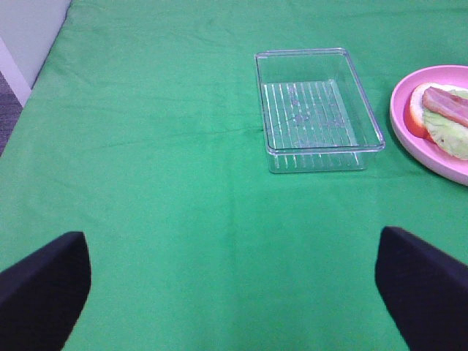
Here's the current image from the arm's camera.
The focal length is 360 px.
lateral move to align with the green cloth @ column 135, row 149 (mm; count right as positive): -122
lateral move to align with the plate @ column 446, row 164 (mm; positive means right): 249
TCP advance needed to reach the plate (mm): 283
